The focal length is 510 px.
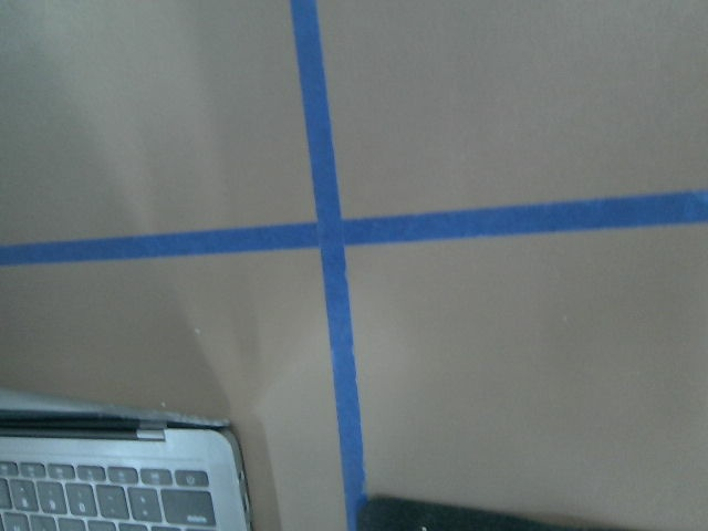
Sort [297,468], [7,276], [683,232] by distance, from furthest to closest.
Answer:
[7,276] → [297,468] → [683,232]

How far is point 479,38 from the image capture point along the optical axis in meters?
0.169

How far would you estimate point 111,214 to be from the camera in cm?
22.6

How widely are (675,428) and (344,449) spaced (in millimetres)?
120

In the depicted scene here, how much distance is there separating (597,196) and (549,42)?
0.052 metres

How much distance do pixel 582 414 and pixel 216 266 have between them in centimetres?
15.2

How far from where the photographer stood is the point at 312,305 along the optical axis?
0.204 meters

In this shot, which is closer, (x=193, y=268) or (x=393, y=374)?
(x=393, y=374)

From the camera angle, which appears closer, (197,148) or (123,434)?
(197,148)

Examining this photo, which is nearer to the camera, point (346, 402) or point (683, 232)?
point (683, 232)

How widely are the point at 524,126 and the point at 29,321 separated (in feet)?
0.800

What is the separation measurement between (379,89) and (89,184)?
5.43 inches

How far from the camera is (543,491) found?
187 mm

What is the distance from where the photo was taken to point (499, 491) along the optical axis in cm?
19.2

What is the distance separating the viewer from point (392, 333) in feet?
0.642

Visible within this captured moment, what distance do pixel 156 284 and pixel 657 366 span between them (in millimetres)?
198

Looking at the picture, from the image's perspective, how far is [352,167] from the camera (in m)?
0.190

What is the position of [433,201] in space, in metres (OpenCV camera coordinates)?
(0.028, -0.022, 0.183)

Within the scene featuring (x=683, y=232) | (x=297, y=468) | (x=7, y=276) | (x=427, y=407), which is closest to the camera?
(x=683, y=232)

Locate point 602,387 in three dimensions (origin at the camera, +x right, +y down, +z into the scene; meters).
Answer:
(0.085, 0.043, 0.175)

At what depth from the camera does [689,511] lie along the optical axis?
6.80 inches

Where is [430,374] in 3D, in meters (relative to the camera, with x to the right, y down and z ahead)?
(0.029, 0.042, 0.193)

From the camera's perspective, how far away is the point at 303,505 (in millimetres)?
220
